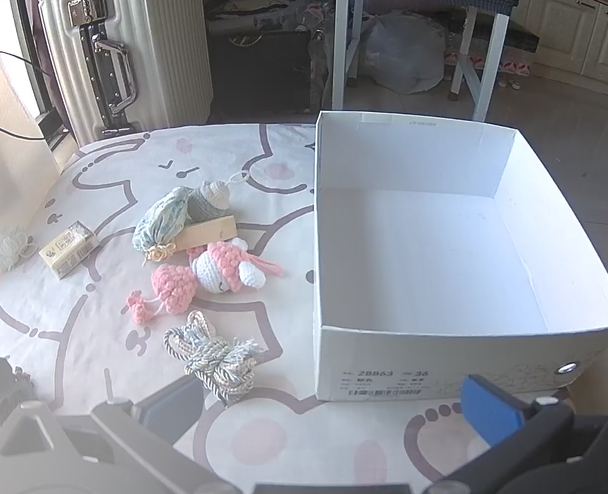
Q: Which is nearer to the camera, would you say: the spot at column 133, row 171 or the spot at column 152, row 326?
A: the spot at column 152, row 326
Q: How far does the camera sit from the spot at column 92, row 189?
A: approximately 58.8cm
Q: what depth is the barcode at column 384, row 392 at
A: approximately 31.7cm
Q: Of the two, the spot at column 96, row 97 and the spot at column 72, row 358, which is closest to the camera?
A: the spot at column 72, row 358
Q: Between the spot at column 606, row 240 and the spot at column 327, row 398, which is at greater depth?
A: the spot at column 606, row 240
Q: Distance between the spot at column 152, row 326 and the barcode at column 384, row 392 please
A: approximately 24.5cm
